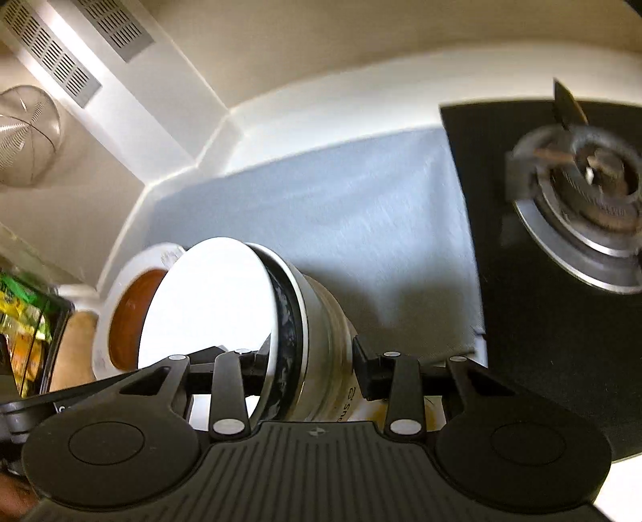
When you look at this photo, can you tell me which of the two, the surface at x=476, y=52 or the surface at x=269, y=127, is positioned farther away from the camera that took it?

surface at x=269, y=127

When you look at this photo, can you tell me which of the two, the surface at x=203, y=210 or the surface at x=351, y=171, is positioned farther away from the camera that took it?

surface at x=203, y=210

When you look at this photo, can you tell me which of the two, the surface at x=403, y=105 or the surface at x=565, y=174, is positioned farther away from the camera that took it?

surface at x=403, y=105

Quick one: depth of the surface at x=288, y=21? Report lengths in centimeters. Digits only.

32.0

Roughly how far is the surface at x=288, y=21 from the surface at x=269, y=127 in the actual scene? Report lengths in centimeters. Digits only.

19.8

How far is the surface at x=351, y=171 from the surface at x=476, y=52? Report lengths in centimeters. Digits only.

27.5

